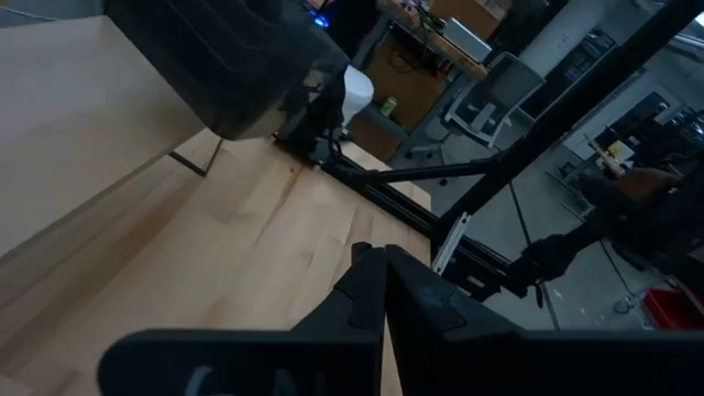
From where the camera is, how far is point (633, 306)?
3.73 m

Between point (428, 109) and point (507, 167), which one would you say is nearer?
point (507, 167)

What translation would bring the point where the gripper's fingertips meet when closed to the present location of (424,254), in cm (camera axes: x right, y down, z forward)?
(14.4, 9.8, 67.9)

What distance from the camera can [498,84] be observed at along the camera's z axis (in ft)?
10.42

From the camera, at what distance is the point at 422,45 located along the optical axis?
2502 millimetres

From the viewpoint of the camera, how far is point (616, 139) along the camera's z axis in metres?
5.21

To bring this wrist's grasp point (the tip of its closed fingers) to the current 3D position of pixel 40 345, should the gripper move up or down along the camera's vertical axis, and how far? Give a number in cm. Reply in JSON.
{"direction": "down", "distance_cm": 11.4}

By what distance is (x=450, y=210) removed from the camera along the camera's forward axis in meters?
0.81

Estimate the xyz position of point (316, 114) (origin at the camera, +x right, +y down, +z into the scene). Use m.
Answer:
(-0.076, -0.174, 0.717)

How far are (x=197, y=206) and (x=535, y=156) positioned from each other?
60.7cm

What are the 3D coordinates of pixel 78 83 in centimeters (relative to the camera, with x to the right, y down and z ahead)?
(-27.8, -12.0, 35.6)

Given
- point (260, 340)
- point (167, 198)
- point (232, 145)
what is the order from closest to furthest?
point (260, 340) < point (167, 198) < point (232, 145)

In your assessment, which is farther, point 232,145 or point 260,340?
point 232,145

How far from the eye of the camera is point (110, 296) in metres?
0.39

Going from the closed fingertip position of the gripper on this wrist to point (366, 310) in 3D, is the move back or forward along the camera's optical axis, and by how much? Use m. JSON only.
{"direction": "back", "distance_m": 0.045}

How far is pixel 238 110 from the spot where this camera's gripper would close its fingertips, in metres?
0.30

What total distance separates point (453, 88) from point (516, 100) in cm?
99.2

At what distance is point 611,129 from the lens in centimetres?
527.5

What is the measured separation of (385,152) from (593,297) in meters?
2.74

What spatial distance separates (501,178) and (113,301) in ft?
2.21

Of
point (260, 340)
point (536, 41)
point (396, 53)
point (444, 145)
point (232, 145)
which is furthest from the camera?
point (536, 41)

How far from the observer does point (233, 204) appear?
0.57 metres

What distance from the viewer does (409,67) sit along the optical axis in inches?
100.10

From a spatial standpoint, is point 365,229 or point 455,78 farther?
point 455,78

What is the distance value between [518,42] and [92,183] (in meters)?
5.62

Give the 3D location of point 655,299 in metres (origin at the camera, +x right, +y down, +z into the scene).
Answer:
(2.887, 0.942, 3.381)

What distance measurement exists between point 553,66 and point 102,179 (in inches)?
227.90
